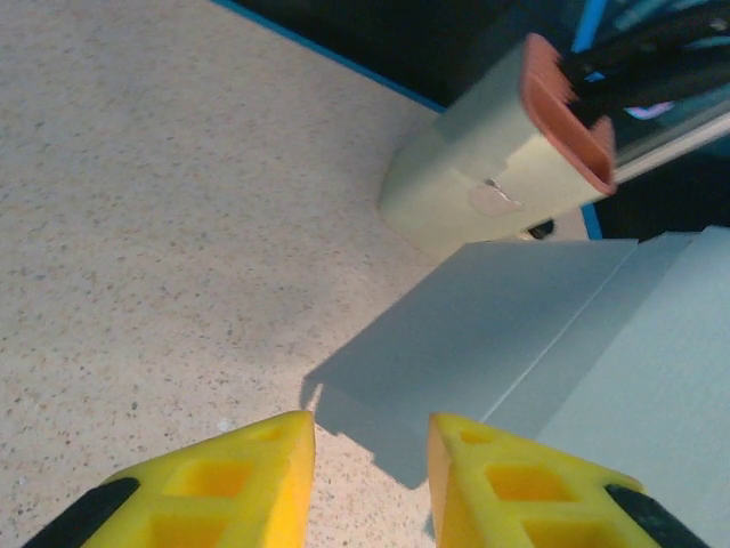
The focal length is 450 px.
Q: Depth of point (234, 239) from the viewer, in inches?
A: 15.1
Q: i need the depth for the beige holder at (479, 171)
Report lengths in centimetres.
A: 40.2
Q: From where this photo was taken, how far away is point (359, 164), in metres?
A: 0.509
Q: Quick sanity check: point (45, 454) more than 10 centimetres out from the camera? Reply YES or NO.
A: YES
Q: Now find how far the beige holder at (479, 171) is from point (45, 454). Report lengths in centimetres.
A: 38.3
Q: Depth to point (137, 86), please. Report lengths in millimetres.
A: 379
